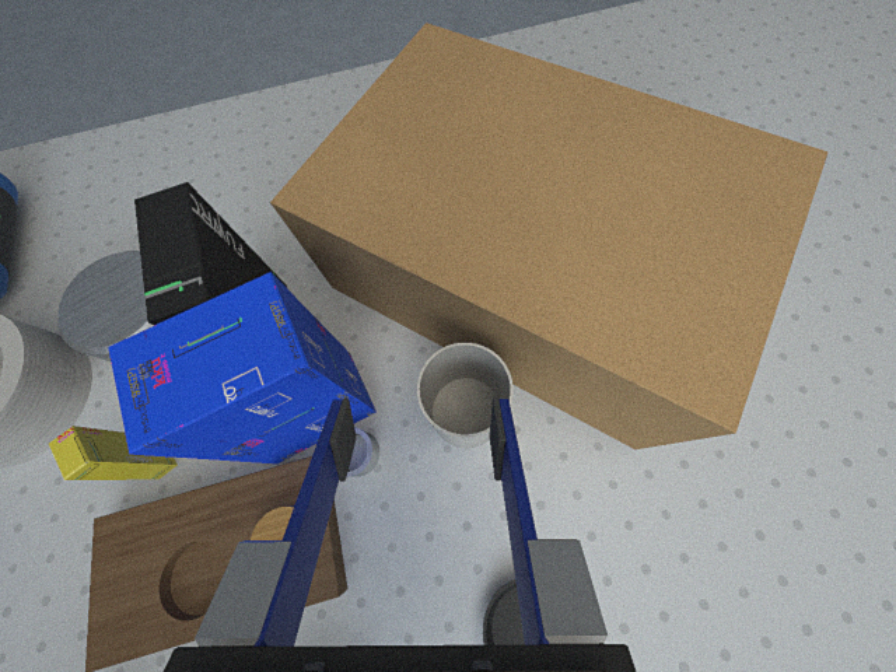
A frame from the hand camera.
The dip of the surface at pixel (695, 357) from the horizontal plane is 0°.
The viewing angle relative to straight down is 21°.
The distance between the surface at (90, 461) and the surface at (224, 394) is 12.2 cm.
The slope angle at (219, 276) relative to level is 90°.
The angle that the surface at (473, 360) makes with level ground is 90°.
